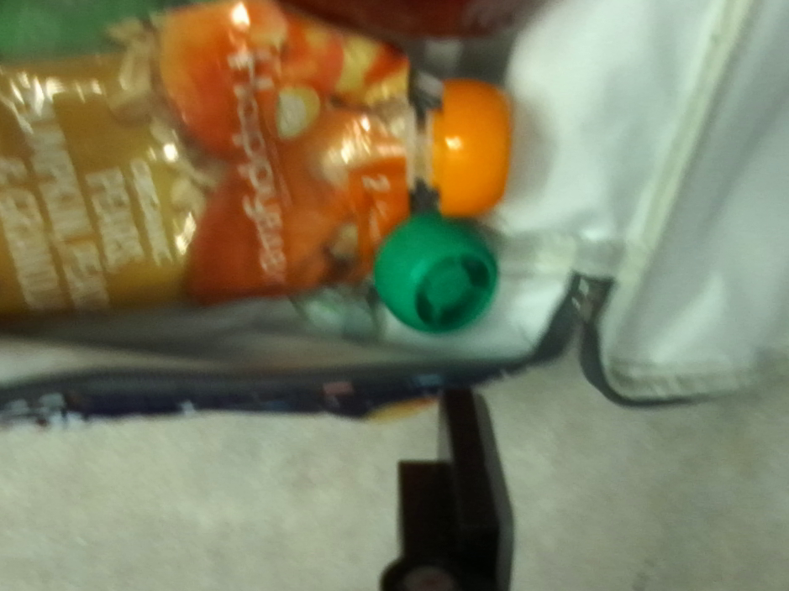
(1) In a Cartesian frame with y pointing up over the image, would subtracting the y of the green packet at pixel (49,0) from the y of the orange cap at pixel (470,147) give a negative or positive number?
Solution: Negative
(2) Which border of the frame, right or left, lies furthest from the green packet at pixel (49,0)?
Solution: Right
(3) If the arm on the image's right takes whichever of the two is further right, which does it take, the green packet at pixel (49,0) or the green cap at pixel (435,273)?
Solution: The green cap
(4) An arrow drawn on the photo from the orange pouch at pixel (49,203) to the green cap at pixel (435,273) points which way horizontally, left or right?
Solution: Right
